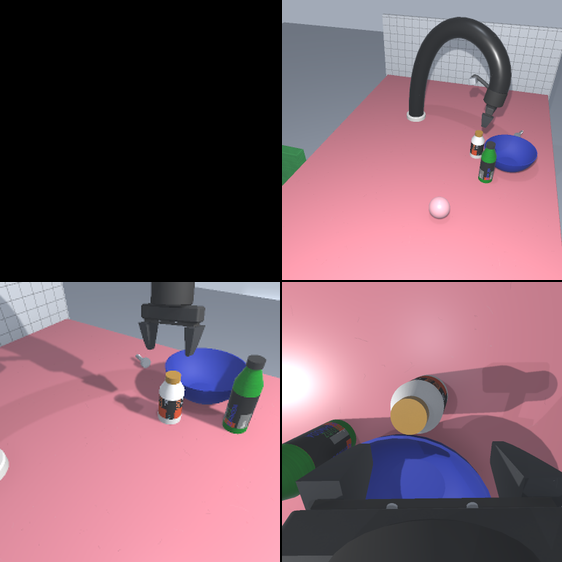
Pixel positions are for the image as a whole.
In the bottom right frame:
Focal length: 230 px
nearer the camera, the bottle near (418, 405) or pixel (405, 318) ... The bottle near (418, 405)
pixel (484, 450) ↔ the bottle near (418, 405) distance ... 15.0cm
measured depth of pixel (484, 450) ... 29.5cm
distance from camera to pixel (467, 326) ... 25.9cm
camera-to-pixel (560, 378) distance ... 25.8cm
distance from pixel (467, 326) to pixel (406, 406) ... 13.8cm
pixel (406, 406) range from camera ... 18.3cm
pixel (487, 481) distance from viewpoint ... 30.6cm
